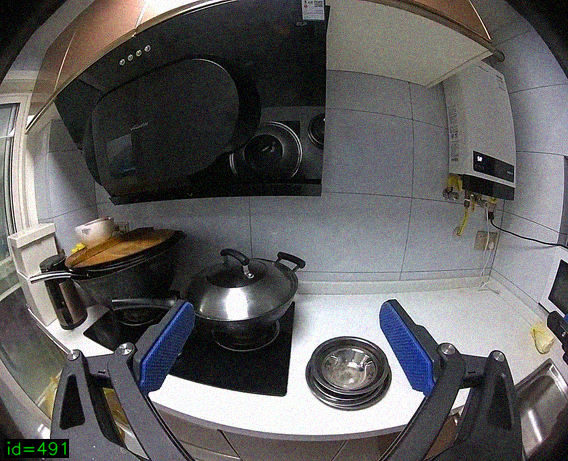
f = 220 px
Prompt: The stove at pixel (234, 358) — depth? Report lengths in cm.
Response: 48.3

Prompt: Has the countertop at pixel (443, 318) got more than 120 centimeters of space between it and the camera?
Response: No.

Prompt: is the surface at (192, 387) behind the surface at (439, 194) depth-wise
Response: No.

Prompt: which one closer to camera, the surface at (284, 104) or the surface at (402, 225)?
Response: surface at (284, 104)

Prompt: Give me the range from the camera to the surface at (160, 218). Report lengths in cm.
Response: 78.1

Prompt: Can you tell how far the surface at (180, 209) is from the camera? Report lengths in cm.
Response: 76.1

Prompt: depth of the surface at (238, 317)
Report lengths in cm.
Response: 43.4

